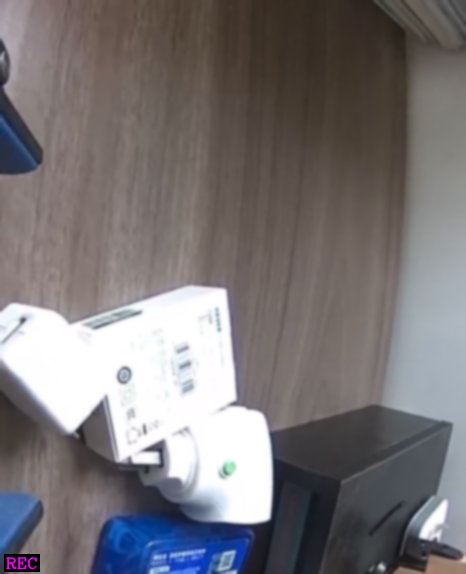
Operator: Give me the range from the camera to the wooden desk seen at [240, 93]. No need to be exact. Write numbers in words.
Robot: Two hundred eighty-two millimetres.
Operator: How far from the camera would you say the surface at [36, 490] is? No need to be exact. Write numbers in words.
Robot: Two hundred six millimetres.
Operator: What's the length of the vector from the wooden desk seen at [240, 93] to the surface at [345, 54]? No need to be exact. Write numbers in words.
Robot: One hundred thirty-seven millimetres.
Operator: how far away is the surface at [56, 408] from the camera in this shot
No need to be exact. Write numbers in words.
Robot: One hundred sixty-six millimetres.
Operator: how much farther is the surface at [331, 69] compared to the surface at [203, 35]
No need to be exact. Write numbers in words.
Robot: Ninety-four millimetres.
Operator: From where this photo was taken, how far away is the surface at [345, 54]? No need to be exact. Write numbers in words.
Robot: Three hundred sixty-six millimetres.
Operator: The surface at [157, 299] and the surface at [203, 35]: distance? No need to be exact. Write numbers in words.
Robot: One hundred forty-six millimetres.
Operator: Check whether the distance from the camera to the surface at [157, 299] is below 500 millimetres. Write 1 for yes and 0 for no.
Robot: 1
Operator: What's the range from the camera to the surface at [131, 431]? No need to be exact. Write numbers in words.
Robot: Two hundred eleven millimetres.
